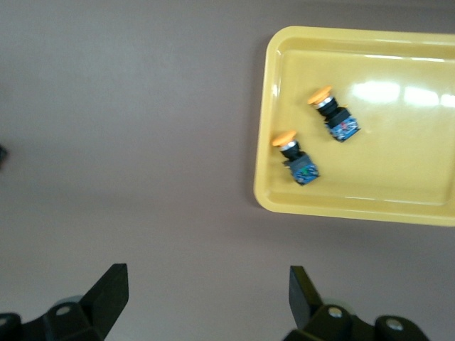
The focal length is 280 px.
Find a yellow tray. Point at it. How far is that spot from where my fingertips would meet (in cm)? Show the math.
Where the fingertips would meet: at (211, 271), depth ≈ 16.4 cm
Yellow tray: at (398, 185), depth ≈ 43.1 cm
Forward = object depth - fingertip depth = 43.1 - 16.4 = 26.7 cm
Right of the fingertips ≈ 27.8 cm
Down from the fingertips ≈ -3.8 cm
Straight-line distance = sqrt(forward^2 + right^2 + down^2) = sqrt(26.7^2 + 27.8^2 + (-3.8)^2) = 38.7 cm
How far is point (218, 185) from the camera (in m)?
0.448
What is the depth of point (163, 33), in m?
0.407
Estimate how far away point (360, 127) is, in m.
0.417
